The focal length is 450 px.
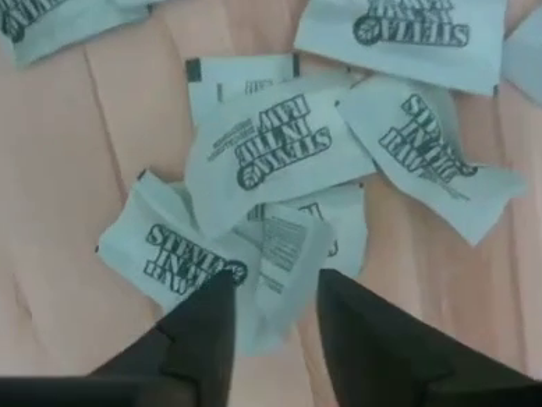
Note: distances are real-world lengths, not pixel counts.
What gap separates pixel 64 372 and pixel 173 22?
0.413 feet

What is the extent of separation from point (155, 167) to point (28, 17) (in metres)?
0.057

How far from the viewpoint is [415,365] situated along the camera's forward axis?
0.064 m

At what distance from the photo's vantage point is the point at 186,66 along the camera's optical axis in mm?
137

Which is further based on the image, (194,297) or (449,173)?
(449,173)

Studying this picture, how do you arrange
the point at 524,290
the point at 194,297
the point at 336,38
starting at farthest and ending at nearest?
the point at 524,290 → the point at 336,38 → the point at 194,297

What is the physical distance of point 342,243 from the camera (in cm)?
15.0

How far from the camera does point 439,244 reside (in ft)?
0.516

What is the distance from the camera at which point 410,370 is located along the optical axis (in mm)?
64

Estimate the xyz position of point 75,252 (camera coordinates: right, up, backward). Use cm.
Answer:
(-6.5, -1.6, -14.5)

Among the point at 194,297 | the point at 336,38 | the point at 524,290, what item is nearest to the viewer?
the point at 194,297

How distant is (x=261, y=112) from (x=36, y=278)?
0.303 ft

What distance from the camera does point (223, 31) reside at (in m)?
0.137

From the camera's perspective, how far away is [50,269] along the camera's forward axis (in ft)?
0.477

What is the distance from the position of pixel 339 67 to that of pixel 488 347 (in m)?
0.112

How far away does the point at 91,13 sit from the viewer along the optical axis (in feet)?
0.422

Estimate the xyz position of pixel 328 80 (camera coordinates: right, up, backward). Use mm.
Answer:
(17, 38, -141)

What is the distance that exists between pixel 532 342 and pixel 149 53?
0.541 ft

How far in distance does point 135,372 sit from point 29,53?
0.113m

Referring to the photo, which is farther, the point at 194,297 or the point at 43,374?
the point at 43,374

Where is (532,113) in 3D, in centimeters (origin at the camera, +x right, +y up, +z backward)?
(8.3, 2.9, -15.1)

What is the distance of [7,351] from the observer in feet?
0.491
